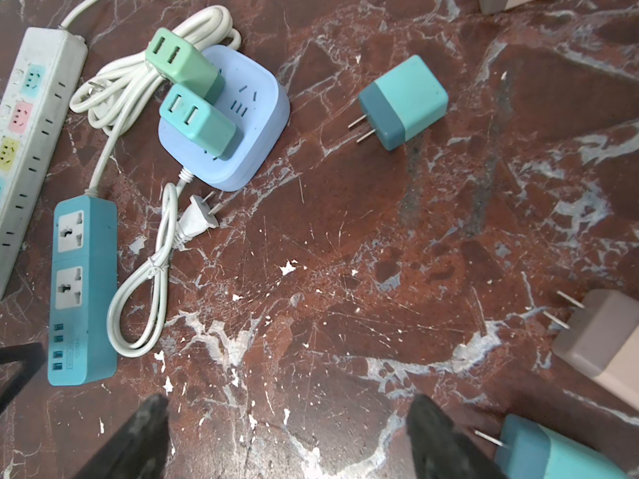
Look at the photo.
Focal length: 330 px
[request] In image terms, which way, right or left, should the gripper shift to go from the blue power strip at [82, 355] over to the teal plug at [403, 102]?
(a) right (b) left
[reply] (a) right
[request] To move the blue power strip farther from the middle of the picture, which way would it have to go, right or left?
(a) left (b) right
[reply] (a) left
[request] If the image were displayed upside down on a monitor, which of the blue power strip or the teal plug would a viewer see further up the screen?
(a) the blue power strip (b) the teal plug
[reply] (a) the blue power strip
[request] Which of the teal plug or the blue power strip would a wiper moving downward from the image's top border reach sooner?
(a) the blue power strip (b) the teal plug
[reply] (b) the teal plug
